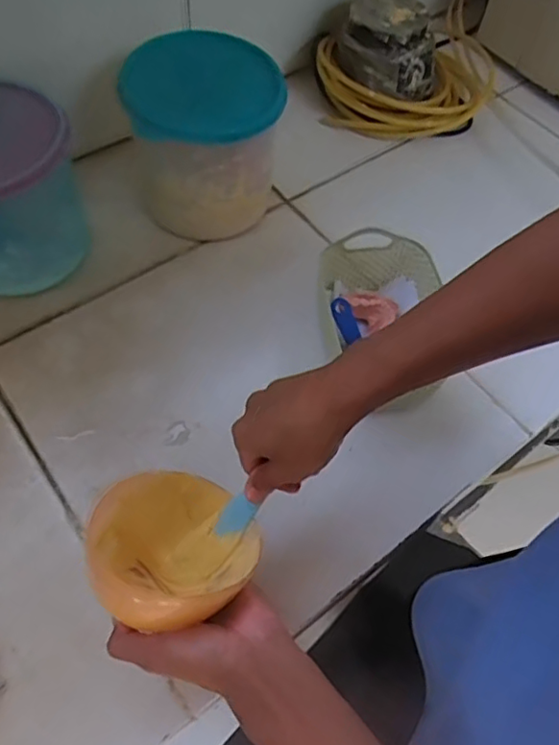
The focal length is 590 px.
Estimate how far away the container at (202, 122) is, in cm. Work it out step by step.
Edges: (202, 30), (202, 241)
Real size ≈ 23.2 cm
Size in pixels = 241 − 30 = 211 px
Depth = focal length × real size / size in pixels = 590 × 23.2 / 211 = 64.9 cm
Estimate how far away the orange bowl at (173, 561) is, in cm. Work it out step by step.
Edges: (84, 547), (261, 547)
Real size ≈ 13.0 cm
Size in pixels = 261 − 84 = 177 px
Depth = focal length × real size / size in pixels = 590 × 13.0 / 177 = 43.3 cm
